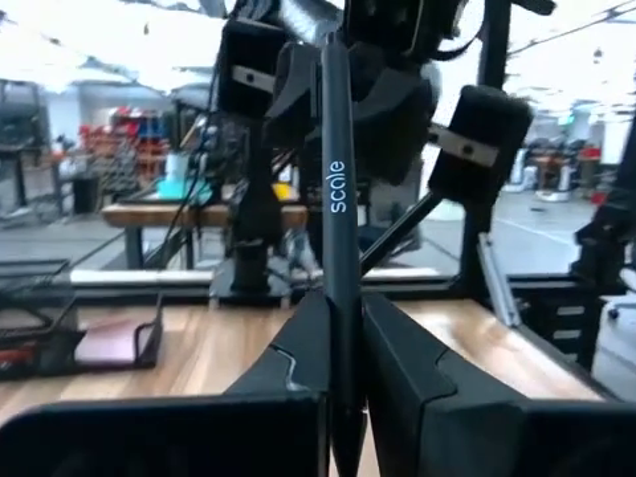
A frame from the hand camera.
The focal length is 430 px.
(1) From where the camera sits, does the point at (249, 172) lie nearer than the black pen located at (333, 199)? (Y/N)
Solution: N.
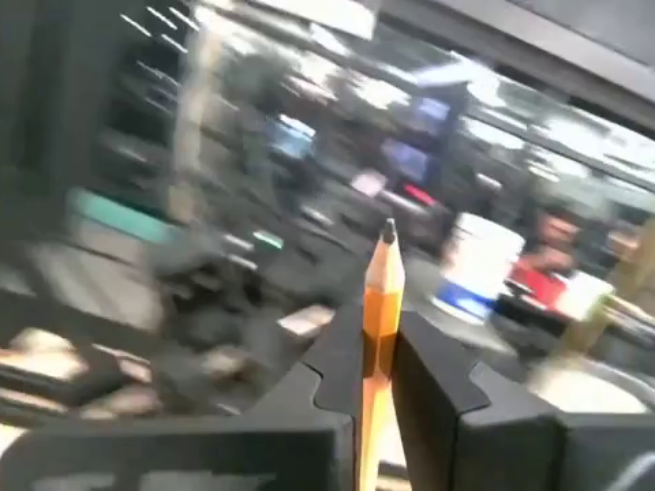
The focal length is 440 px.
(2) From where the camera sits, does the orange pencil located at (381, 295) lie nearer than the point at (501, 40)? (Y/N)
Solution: Y.
